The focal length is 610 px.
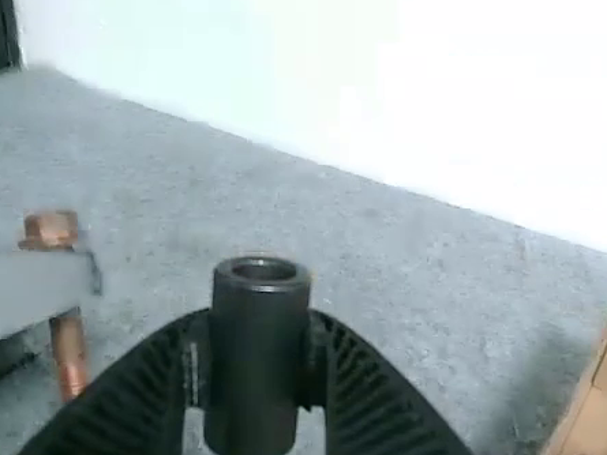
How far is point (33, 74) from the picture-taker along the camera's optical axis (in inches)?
27.32

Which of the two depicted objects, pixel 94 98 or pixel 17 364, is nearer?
pixel 17 364

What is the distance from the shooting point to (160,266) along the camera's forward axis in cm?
38.5

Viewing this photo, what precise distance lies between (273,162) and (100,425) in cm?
45.5

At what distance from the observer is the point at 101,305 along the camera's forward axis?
13.57 inches

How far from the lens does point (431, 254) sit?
0.43m

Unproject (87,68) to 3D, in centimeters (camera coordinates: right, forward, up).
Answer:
(-23.6, 66.5, 17.4)

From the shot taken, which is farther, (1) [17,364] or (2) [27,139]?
(2) [27,139]

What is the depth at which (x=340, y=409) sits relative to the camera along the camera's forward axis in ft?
0.33

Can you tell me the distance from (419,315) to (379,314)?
0.02 metres

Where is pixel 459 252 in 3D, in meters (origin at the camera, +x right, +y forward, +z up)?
(0.108, 0.430, -0.017)

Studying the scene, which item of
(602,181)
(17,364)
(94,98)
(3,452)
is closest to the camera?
(3,452)

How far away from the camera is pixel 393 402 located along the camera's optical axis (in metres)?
0.10

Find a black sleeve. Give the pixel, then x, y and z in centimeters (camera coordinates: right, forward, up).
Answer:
[257,360], at (-0.9, 11.6, -2.5)

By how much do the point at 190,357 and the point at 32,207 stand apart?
367 millimetres

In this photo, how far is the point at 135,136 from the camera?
1.851ft

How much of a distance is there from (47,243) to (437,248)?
304 mm

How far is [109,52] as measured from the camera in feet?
2.09
